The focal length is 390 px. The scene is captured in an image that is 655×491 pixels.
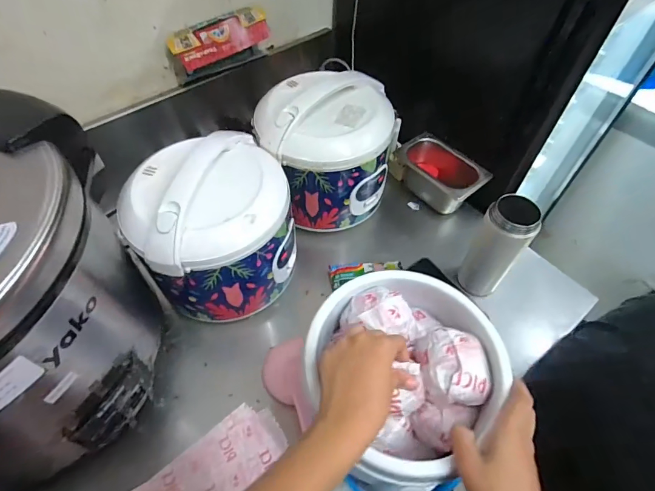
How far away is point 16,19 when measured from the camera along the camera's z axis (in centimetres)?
53.7

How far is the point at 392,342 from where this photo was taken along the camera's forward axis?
37.9cm

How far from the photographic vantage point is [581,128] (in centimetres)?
106.3

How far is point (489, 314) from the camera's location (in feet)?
2.392

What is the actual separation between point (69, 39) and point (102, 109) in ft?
0.393

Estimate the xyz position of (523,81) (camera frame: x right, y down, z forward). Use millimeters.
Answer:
(325, -274, 645)

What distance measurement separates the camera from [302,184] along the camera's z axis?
67.5 cm

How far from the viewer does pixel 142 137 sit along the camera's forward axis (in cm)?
84.3

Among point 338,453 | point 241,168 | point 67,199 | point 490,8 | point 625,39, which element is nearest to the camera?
point 338,453

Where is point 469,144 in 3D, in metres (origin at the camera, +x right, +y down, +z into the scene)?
(0.287, -0.205, 0.783)

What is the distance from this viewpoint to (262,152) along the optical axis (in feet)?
1.997

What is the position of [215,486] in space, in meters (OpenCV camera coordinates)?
(-0.155, 0.332, 0.539)

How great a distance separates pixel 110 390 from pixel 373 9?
2.688 feet

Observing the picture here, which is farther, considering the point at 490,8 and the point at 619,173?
the point at 619,173

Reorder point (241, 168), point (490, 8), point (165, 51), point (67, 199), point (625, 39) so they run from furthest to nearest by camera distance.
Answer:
point (625, 39) → point (165, 51) → point (490, 8) → point (241, 168) → point (67, 199)

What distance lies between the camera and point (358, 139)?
70.7 centimetres

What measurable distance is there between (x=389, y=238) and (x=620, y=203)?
756 millimetres

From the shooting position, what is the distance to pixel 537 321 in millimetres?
701

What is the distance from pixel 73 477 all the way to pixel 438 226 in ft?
2.459

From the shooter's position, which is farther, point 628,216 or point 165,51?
point 628,216

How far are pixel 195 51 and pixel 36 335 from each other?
1.826ft

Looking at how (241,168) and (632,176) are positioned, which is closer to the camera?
(241,168)

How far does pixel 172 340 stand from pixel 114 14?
0.545 metres
